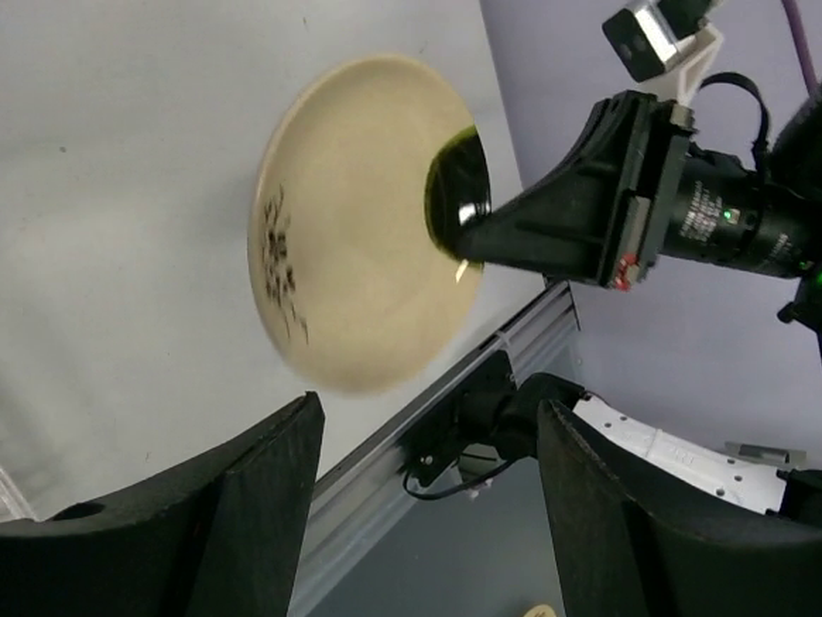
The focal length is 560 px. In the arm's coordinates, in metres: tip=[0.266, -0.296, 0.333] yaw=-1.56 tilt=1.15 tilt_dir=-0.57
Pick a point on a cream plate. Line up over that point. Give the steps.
Cream plate: pixel (359, 297)
Where the gripper would land: (63, 361)
Gap right in the picture ≈ 0.064 m
Gap up in the picture ≈ 0.037 m
Picture right, in the arm's axes = (cos(yaw), sin(yaw)) = (cos(-1.56), sin(-1.56)) = (0.011, -1.000)
Picture up, in the arm's axes = (-sin(yaw), cos(yaw)) = (1.000, 0.011)
Move = gap right × picture right + gap up × picture up = 0.064 × (0.011, -1.000) + 0.037 × (1.000, 0.011) = (0.038, -0.064) m
Target = tip + move = (0.266, -0.296) + (0.038, -0.064) = (0.304, -0.360) m
Length of the move = √(0.038² + (-0.064)²) = 0.074 m
Already lined up (within 0.02 m)? 0.074 ≥ 0.02, so no
